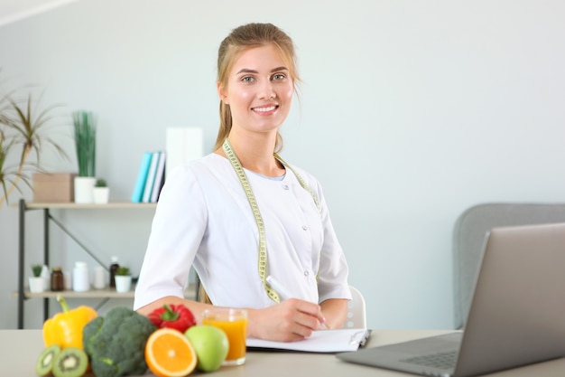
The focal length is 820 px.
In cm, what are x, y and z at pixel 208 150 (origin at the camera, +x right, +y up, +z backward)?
(-39, 20, -433)

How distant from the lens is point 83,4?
4414 mm

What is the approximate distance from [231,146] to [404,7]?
2466 millimetres

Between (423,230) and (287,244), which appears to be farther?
(423,230)

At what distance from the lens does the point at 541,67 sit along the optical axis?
431cm

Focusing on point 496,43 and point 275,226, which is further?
point 496,43

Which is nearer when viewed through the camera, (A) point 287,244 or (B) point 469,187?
(A) point 287,244

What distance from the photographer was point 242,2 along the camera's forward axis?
4371mm

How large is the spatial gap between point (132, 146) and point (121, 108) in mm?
210

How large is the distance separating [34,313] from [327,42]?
2.14 meters

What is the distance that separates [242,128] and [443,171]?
2416 millimetres

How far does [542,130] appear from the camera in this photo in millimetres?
4324

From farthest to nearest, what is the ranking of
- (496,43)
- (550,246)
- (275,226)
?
(496,43) > (275,226) > (550,246)

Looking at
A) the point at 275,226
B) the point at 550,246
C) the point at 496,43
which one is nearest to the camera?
the point at 550,246

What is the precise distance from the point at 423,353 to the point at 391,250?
289 cm

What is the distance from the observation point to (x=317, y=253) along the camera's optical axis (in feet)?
6.99

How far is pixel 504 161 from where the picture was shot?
433 cm

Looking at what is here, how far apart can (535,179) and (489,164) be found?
0.25m

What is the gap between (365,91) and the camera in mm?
4355

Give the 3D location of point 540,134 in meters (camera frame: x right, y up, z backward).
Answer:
(1.36, 0.28, -4.33)

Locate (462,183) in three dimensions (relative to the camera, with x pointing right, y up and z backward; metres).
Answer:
(0.95, 0.03, -4.33)

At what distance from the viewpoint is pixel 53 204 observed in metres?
4.12

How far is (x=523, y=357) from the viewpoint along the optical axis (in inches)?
56.2
